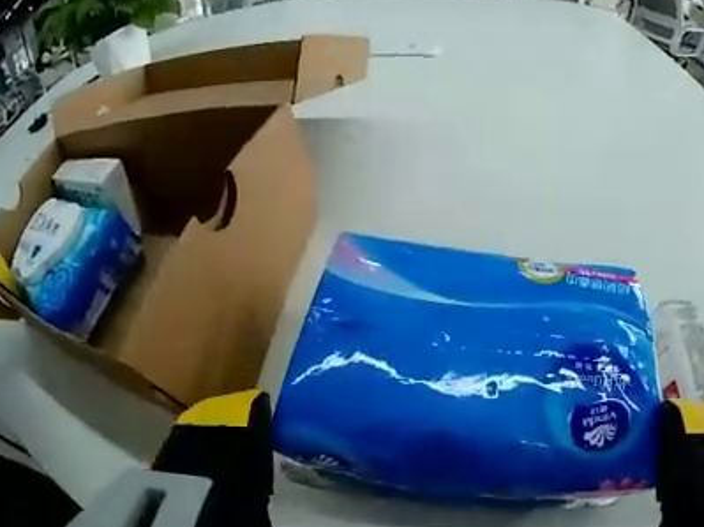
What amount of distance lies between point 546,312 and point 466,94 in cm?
31.7

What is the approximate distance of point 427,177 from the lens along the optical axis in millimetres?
273

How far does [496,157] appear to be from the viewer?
10.88 inches

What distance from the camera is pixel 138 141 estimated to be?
24.0 centimetres

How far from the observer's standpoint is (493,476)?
3.41 inches

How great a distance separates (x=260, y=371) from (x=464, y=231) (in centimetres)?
15.2

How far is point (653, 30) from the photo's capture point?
1.57m

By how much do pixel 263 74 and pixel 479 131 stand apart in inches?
8.75

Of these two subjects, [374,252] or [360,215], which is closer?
[374,252]

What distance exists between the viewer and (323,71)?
0.713 feet

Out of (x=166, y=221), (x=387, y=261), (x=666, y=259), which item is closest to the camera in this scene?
(x=387, y=261)

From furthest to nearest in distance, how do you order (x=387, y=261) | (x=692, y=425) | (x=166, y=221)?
1. (x=166, y=221)
2. (x=387, y=261)
3. (x=692, y=425)

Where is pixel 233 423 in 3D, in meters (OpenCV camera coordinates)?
(-0.035, 0.044, 0.094)

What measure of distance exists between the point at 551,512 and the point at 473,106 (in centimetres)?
34.9

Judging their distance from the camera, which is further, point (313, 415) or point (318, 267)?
point (318, 267)

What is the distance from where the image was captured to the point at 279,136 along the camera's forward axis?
188 millimetres

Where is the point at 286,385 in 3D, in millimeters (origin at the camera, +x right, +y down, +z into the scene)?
(-23, 40, 117)

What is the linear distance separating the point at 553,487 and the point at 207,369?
0.443 feet

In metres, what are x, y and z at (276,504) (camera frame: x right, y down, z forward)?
(-0.044, 0.114, 0.150)

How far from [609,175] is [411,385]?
0.26 meters

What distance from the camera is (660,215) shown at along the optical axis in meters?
0.21

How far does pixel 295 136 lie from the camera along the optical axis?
20.4 cm

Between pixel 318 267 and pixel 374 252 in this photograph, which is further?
pixel 318 267
